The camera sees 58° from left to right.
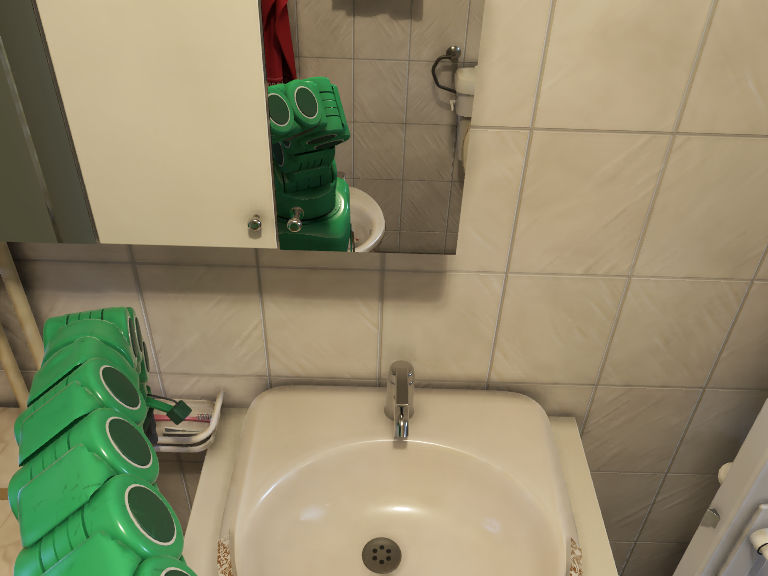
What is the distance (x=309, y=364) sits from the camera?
124.8 cm

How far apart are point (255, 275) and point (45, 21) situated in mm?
494

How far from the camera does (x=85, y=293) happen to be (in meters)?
1.152

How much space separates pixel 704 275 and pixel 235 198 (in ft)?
2.467

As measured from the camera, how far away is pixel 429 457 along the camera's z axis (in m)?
1.180

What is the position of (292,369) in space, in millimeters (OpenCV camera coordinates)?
(-165, 147, 1256)

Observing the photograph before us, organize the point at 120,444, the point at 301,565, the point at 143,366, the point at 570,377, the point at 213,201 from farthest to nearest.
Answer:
the point at 570,377
the point at 301,565
the point at 143,366
the point at 213,201
the point at 120,444

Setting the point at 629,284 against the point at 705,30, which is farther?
the point at 629,284

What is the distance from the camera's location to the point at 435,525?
1178mm

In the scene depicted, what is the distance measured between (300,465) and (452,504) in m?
0.270

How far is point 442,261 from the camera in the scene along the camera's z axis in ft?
3.631

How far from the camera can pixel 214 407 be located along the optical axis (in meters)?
1.259

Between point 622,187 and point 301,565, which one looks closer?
point 622,187

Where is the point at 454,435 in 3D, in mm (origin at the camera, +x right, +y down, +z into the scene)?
(120, 252, 1185)

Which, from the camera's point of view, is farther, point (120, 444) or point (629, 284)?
point (629, 284)

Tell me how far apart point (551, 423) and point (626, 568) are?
598 millimetres

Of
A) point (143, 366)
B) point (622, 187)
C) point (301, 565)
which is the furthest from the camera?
point (301, 565)

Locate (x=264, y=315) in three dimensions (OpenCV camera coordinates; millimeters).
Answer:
(-203, 47, 1180)

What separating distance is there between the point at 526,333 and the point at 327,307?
13.60 inches

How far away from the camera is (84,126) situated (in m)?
0.808

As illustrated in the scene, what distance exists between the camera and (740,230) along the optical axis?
3.498ft

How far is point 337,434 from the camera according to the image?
117.9 cm

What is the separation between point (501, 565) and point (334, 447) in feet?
1.068
